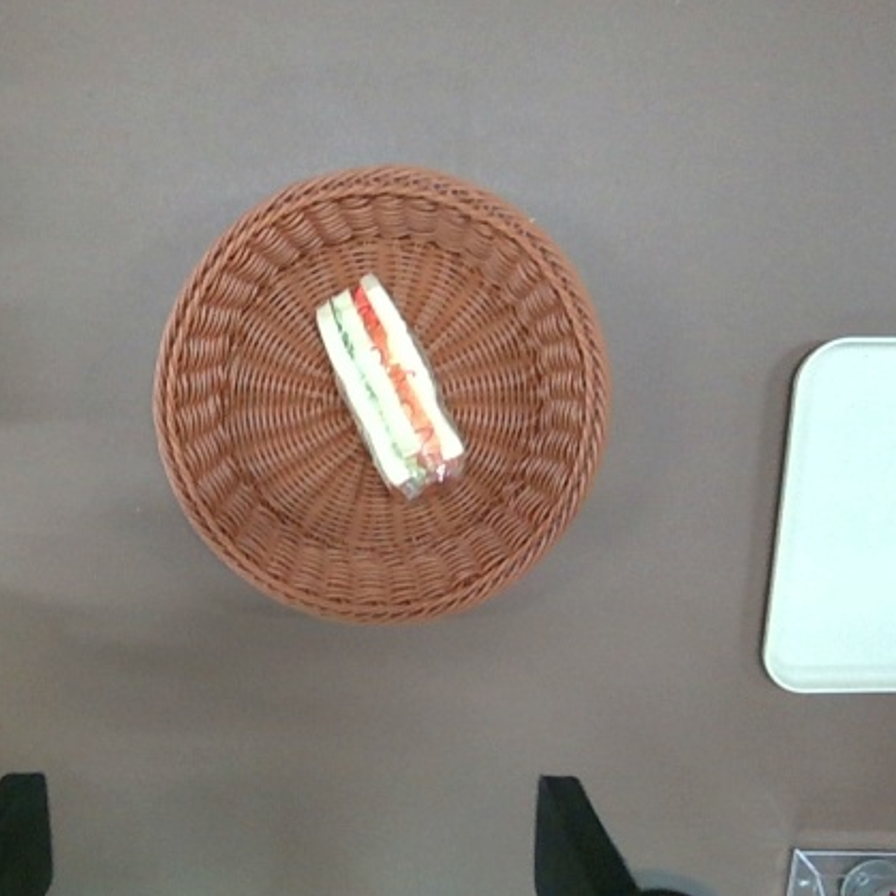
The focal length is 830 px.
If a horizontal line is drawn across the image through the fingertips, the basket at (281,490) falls above it.
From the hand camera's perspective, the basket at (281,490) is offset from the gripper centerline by 0.003 m up.
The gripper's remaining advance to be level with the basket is 0.435 m.
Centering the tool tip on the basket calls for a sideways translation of 0.042 m to the left.
